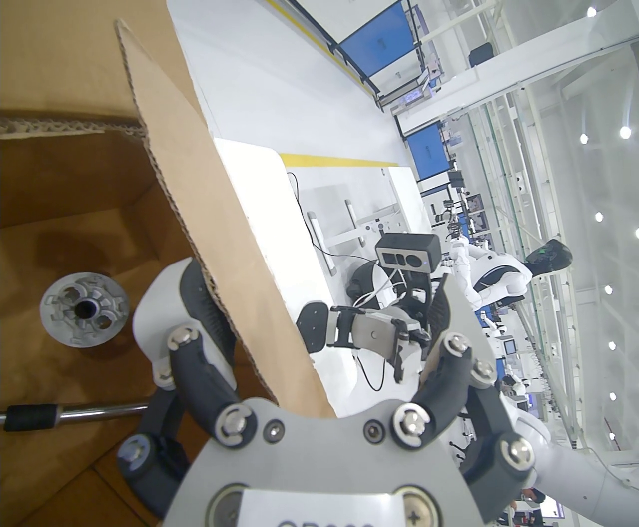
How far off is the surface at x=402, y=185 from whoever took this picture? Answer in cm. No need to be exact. 152 cm.
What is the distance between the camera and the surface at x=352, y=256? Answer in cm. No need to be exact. 219 cm.
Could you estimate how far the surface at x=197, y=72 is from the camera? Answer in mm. 1180 mm.
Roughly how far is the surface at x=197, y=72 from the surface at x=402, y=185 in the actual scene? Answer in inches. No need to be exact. 52 in.
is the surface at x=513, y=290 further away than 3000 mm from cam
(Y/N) N.
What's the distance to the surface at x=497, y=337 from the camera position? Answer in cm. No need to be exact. 529 cm.
